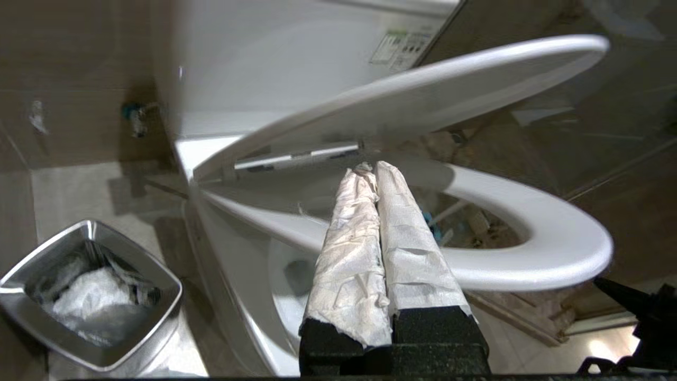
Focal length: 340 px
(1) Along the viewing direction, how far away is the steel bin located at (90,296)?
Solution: 645 mm.
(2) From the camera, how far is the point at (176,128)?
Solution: 541 mm.
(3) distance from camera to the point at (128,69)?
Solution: 698 mm.
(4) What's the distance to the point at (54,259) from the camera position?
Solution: 543 mm.
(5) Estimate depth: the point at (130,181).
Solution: 925 mm.
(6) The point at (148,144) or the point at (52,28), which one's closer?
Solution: The point at (52,28).
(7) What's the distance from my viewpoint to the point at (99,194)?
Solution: 879 mm.
